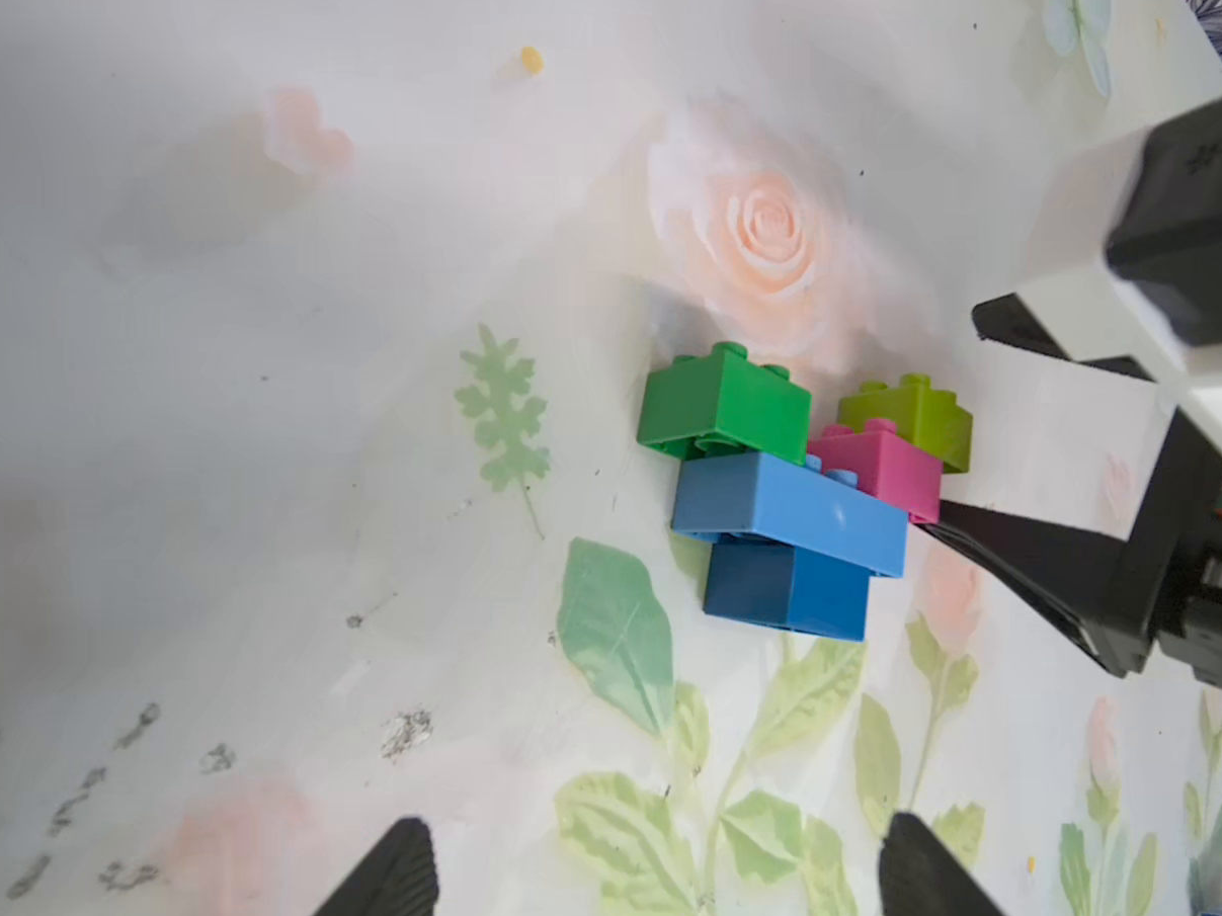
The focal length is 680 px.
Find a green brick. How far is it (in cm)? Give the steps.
Pixel: (721, 405)
Edges: (644, 398), (810, 404)
Apparent size = √((810 - 644)² + (404 - 398)²) = 166 px
Real size ≈ 4.5 cm
Distance = focal length × real size / apparent size = 680 × 4.5 / 166 = 18.4 cm
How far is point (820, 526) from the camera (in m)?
0.181
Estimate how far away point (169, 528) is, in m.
0.123
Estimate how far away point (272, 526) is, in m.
0.133
